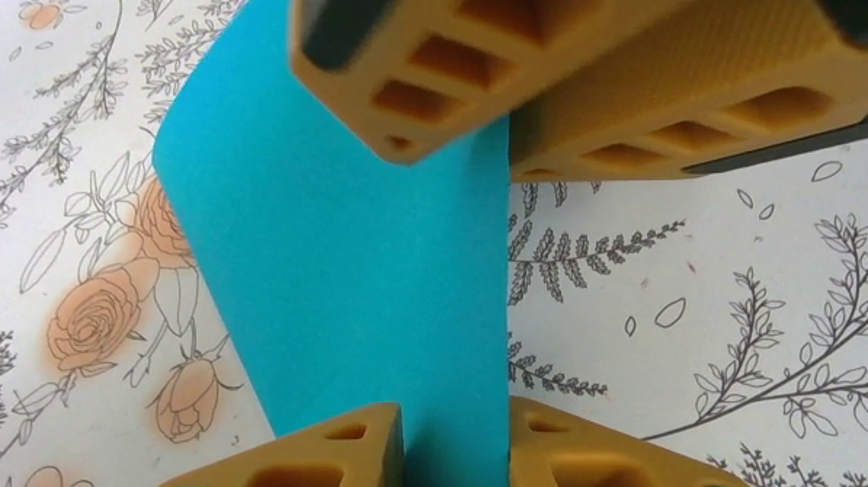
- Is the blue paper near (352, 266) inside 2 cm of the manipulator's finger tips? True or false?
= False
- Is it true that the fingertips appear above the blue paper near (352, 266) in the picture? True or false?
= False
